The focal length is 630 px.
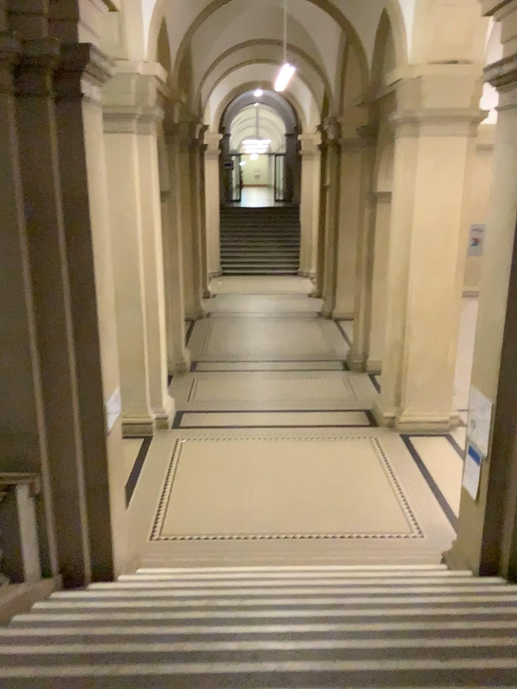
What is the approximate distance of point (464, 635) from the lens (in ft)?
9.99

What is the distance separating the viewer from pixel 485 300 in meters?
4.68

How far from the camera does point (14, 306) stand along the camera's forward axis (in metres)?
4.11

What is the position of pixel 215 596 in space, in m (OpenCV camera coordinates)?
(-0.27, 1.57, 3.92)

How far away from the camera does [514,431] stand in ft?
15.1

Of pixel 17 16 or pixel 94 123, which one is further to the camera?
pixel 94 123

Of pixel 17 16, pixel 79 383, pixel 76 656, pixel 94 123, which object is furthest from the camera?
pixel 79 383

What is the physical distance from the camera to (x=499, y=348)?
454 centimetres

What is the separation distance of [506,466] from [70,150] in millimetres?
3833

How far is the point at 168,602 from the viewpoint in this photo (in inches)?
148

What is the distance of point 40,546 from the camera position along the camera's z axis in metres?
4.37

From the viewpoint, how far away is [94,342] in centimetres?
449

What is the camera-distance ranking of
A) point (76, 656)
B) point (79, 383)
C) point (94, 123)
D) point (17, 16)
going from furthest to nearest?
point (79, 383), point (94, 123), point (17, 16), point (76, 656)

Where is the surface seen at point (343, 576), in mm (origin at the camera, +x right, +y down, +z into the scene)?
(609, 1669, 4515)

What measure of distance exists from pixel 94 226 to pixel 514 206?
2924 mm

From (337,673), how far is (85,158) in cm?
336

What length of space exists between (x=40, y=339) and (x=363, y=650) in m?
2.80

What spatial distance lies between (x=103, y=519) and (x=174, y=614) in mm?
1485

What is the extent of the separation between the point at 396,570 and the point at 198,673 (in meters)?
2.53

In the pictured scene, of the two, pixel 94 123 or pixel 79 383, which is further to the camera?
pixel 79 383

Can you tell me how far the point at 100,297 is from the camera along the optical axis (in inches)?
176

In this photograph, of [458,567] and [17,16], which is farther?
[458,567]

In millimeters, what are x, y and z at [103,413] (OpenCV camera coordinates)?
(-1156, 512, 4672)
